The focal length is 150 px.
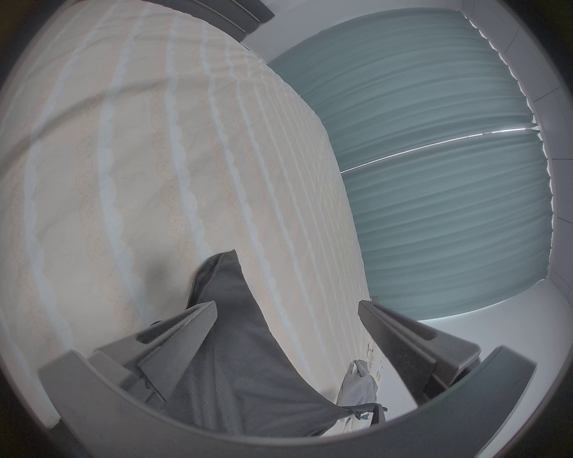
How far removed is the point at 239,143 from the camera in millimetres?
226

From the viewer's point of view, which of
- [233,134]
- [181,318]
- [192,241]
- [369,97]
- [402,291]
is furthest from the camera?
[402,291]

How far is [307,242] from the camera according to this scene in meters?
0.351

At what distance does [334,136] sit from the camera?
4.159ft

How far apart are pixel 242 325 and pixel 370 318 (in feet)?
0.456

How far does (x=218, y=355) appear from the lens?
0.121 m

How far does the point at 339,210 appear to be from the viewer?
0.709m

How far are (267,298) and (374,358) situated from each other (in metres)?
1.089

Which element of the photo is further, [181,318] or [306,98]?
[306,98]

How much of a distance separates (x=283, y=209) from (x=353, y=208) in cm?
124.3

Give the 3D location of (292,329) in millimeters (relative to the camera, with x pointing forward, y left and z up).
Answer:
(242, -11, -177)

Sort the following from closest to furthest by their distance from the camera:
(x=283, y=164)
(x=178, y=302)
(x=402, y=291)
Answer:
(x=178, y=302)
(x=283, y=164)
(x=402, y=291)

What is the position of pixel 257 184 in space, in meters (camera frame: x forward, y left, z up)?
(0.247, 0.046, 0.073)

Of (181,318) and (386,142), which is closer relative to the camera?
(181,318)

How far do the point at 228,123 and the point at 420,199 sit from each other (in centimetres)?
148.7

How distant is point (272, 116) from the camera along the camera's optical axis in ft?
1.130

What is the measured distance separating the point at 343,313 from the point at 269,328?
1.335ft

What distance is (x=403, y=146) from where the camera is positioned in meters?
1.003

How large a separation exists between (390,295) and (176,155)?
6.195ft

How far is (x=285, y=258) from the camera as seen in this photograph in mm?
270

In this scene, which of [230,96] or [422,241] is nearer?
[230,96]

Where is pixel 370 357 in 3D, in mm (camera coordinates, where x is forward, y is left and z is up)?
(745, -552, -839)

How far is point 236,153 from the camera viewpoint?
0.218m
